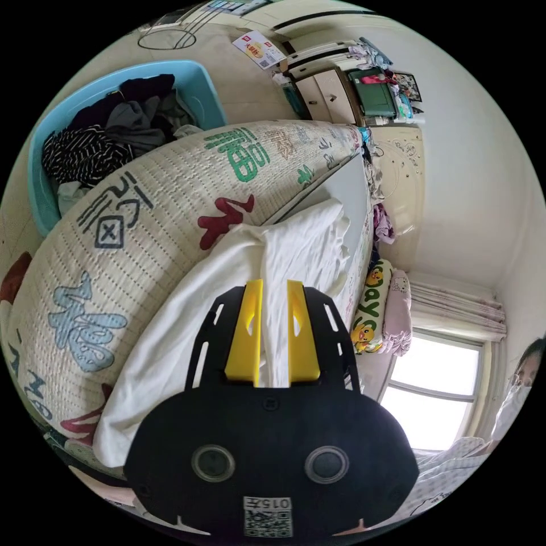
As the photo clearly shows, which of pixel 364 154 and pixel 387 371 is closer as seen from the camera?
pixel 364 154

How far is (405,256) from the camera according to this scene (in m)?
1.866

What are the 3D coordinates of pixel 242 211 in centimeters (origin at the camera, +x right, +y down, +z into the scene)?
(-5.0, -10.2, 22.5)

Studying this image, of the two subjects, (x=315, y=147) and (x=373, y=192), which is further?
(x=373, y=192)

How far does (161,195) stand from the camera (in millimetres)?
131

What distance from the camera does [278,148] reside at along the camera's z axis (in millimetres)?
263

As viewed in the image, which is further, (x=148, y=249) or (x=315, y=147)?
(x=315, y=147)

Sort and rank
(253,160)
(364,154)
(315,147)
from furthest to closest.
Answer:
(364,154), (315,147), (253,160)

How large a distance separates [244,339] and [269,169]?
11.37 inches

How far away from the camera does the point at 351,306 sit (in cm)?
107.5

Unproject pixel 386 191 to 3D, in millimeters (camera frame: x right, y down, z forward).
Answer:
(1270, -1003, 1406)

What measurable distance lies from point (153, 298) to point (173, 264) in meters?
0.043

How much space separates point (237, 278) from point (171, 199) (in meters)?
0.125

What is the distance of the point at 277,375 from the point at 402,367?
2.316 m

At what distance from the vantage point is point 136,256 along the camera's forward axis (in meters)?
0.120

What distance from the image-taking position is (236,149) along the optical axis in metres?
0.193

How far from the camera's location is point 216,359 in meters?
0.066

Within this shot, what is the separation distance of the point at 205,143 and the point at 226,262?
0.566 ft

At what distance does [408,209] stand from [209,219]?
87.21 inches

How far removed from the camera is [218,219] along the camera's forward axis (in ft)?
0.640

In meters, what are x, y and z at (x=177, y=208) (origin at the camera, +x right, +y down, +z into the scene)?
(-0.109, -0.079, 0.147)

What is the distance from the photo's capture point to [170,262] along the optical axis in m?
0.152

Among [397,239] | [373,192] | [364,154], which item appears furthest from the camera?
[397,239]
